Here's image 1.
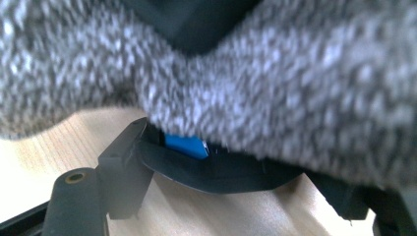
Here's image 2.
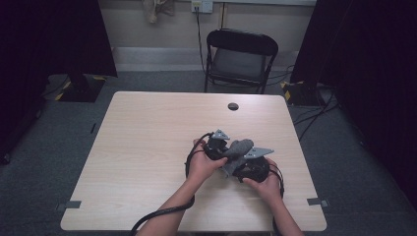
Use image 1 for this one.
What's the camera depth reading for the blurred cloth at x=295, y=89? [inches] I'd estimate 1.2 inches.
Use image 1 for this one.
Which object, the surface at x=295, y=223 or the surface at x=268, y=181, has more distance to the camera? The surface at x=295, y=223 is deeper.
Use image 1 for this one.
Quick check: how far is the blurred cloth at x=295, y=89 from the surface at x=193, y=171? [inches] roughly 1.8 inches
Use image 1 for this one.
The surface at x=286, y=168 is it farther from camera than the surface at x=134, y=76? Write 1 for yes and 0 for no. 1
